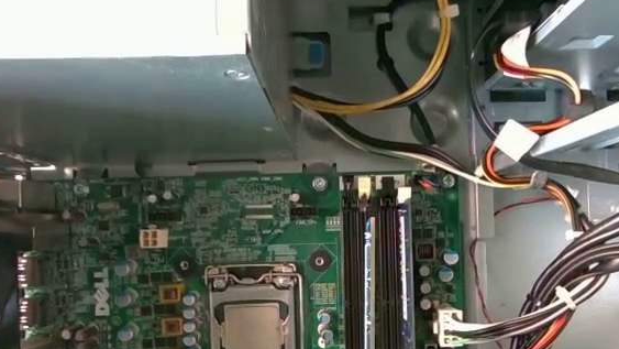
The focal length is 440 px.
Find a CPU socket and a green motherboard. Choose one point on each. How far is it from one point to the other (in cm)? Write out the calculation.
CPU socket: at (255, 300), depth ~ 24.1 cm
Green motherboard: at (183, 294), depth ~ 24.2 cm
Offset across the image ~ 4.1 cm
Depth offset = 24.2 - 24.1 = 0.1 cm
Distance = sqrt(offset across the image**2 + depth offset**2) = sqrt(4.1**2 + 0.1**2) = 4.1 cm
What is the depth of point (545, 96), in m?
0.26
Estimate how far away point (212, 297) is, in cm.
24.0
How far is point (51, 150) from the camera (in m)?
0.20
